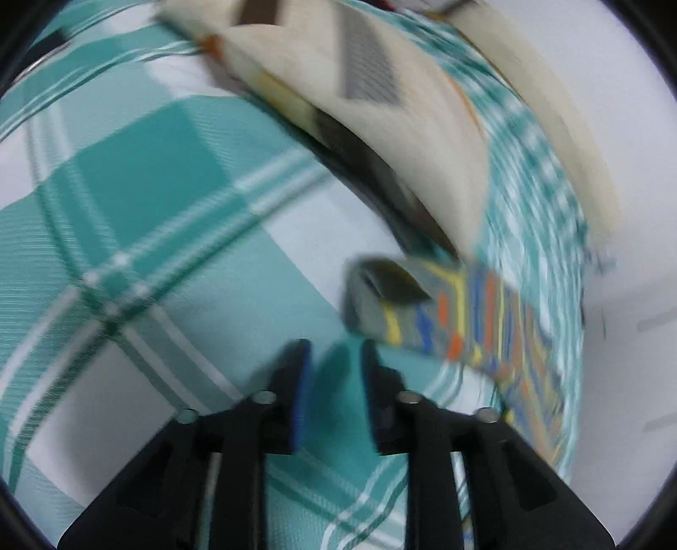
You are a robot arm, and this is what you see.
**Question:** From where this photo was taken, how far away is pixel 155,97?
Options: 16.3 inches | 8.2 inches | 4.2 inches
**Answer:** 4.2 inches

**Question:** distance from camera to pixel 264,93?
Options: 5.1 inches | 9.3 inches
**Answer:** 5.1 inches

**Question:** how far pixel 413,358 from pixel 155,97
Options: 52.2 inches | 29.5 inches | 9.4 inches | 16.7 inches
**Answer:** 9.4 inches

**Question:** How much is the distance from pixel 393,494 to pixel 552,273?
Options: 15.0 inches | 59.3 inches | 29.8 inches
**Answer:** 29.8 inches

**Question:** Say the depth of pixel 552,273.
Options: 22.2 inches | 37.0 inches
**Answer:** 22.2 inches

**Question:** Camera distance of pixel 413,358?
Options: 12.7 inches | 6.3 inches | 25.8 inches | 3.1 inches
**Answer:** 6.3 inches

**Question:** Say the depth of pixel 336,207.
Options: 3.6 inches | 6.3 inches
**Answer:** 6.3 inches

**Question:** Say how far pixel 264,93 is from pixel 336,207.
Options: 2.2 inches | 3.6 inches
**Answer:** 3.6 inches

